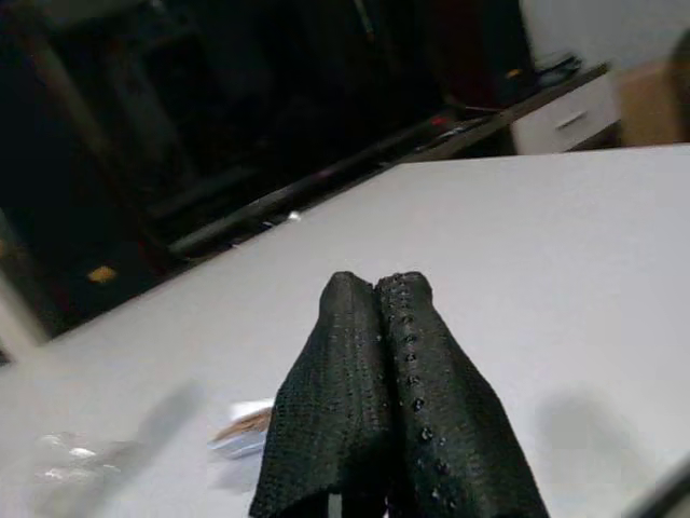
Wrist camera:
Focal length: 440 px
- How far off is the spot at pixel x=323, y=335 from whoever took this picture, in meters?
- About 0.072 m.
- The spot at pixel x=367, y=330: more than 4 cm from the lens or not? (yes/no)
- yes
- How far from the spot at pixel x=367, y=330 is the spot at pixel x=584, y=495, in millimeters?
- Close to 125 mm.
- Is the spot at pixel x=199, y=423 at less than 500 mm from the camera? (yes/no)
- yes
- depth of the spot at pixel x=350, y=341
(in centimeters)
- Roughly 6.9 cm from the viewpoint.
